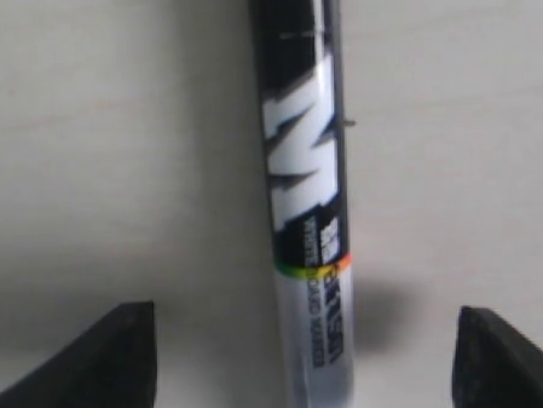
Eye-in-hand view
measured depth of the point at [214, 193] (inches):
4.2
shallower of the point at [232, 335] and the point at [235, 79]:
point at [235, 79]
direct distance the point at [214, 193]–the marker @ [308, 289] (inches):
1.0
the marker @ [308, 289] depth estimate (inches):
3.9
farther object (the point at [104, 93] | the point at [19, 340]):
point at [19, 340]
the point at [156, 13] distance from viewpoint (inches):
3.7
